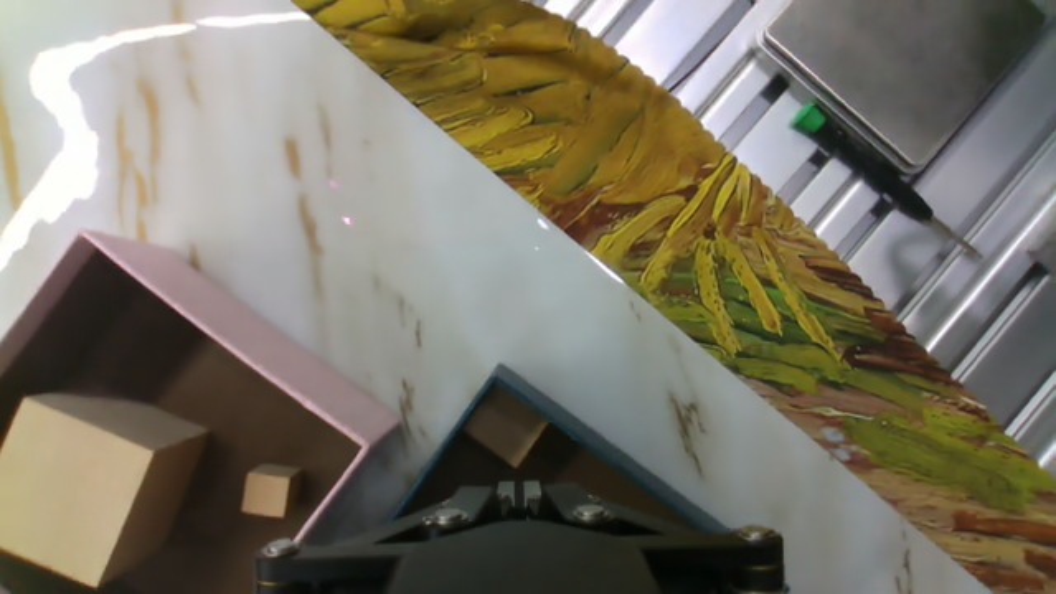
In reality, the block @ (273,480) is two centimetres wide.
From the look of it, the pale pink box is thirty-six centimetres from the camera.
Measured from the camera, the block @ (273,480) is thirty-four centimetres away.
The distance separating the pale pink box @ (129,330) and the block @ (273,480) is roughly ten centimetres.
